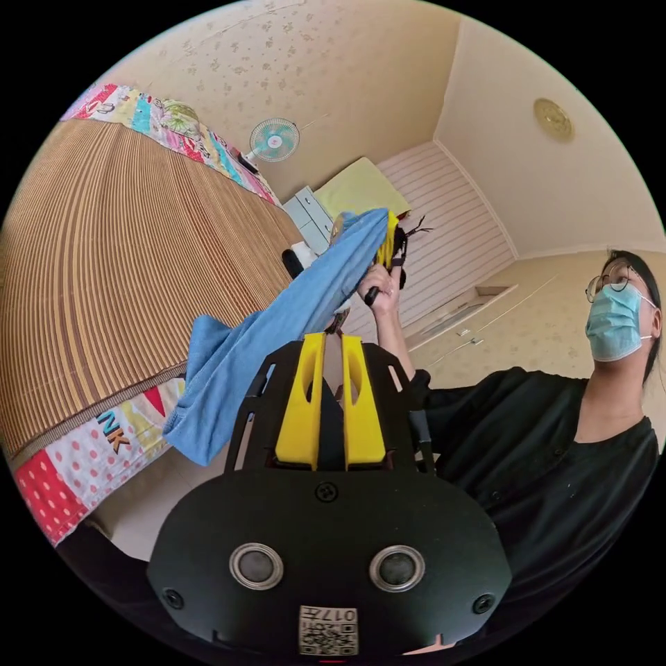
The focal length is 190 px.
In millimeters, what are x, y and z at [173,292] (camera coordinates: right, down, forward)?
(-293, -88, 276)

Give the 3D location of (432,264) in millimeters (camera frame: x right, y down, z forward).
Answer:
(1334, -1048, 2383)

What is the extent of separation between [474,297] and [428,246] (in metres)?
0.969

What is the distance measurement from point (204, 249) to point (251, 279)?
17.0 cm

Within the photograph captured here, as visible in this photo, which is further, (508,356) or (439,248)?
(439,248)

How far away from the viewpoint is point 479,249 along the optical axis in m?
2.186

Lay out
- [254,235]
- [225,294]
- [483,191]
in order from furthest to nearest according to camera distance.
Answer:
[483,191]
[254,235]
[225,294]

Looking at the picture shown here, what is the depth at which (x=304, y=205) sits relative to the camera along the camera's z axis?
2047 millimetres

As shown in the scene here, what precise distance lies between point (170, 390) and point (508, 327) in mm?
1926

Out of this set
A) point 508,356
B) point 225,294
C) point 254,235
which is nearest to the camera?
point 225,294

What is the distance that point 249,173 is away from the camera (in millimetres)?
1031

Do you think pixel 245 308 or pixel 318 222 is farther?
pixel 318 222

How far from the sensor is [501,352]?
3.576ft

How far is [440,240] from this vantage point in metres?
2.269

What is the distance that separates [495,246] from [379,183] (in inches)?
75.26

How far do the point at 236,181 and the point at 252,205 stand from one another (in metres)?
0.207

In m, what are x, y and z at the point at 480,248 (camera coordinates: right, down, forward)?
(2.092, -1.331, 2.180)

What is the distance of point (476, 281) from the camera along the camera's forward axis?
231.8cm

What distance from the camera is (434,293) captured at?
2.500m

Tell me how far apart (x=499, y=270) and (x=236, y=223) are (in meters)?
3.298

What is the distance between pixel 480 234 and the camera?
2.128 meters

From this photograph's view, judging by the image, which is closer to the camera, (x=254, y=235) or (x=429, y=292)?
(x=254, y=235)

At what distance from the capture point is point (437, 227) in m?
2.230
